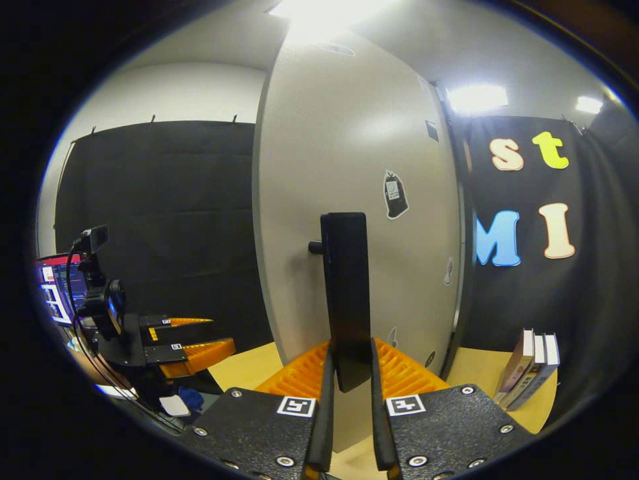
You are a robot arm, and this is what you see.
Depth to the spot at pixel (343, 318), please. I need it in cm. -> ~11.3 centimetres
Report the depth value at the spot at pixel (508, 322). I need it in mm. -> ~538 millimetres
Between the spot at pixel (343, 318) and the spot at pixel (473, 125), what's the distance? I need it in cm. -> ~134.2 centimetres
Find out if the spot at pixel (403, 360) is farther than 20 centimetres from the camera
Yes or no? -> no
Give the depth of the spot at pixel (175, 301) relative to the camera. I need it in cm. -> ~48.4 centimetres
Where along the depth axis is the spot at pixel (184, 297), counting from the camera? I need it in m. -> ~0.504 metres
